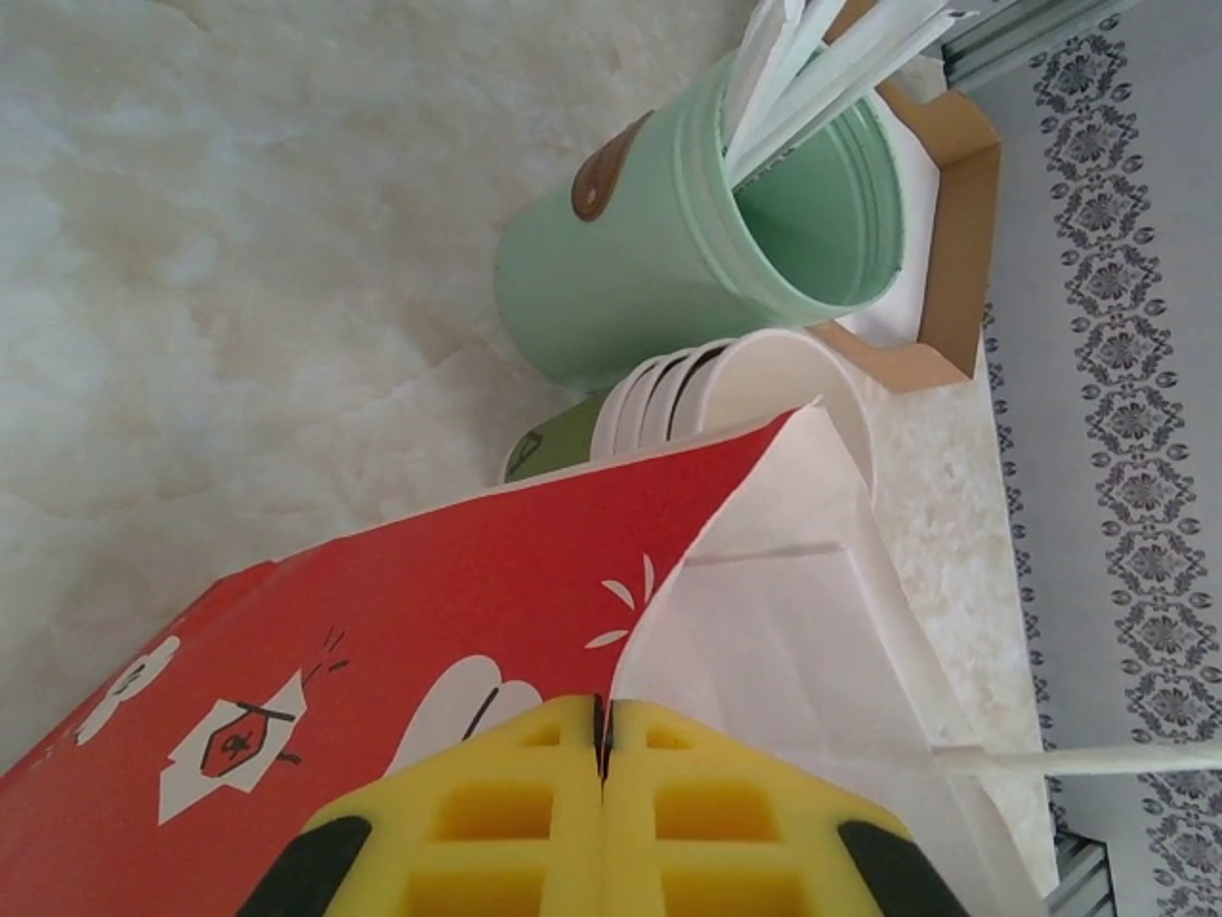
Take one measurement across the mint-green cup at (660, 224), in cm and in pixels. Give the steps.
Real span ≈ 18.2 cm
Endpoints: (497, 274), (890, 156)
Span in the image = √((890 − 497)² + (274 − 156)²) = 410 px
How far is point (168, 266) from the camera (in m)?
0.29
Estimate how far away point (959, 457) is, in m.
0.60
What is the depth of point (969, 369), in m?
0.51
